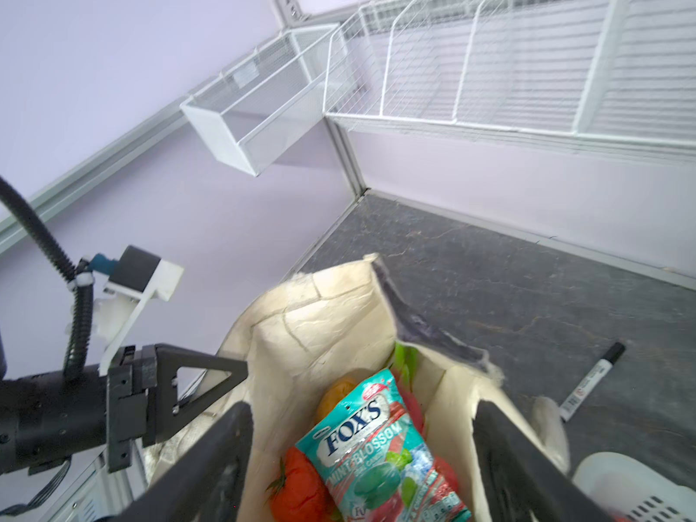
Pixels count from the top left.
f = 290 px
Question: Now find how far the orange fruit seen at (336, 392) is from the teal packet seen at (373, 446). (in millimeters)
Answer: 87 mm

Question: Between the teal packet seen at (373, 446) and the orange fruit seen at (336, 392), what's closest to the camera?
Answer: the teal packet

Question: which is deeper the spot at (60, 456) or the spot at (479, 182)
Answer: the spot at (479, 182)

